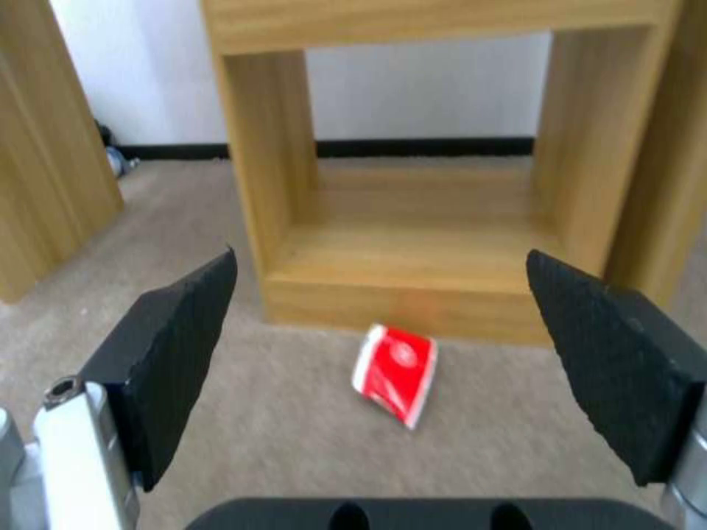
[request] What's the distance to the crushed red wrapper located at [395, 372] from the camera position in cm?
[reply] 58.2
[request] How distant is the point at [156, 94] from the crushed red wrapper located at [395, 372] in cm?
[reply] 121.2
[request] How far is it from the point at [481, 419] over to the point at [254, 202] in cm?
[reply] 47.4
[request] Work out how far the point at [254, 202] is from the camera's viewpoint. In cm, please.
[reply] 64.2
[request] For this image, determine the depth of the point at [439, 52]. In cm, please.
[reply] 107.9
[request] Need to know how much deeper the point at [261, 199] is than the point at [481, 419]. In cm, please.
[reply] 9.4
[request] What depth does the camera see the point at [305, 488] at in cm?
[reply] 52.6
